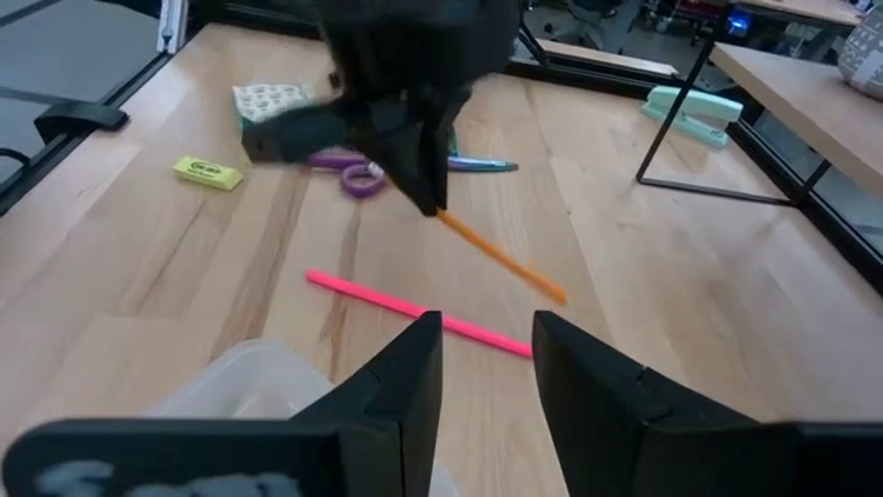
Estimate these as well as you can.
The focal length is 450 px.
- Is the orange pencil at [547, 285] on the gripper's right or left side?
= right
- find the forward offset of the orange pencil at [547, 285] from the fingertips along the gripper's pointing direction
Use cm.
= 21.4
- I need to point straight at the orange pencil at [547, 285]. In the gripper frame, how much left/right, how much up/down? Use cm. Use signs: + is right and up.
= 6.8, -8.9
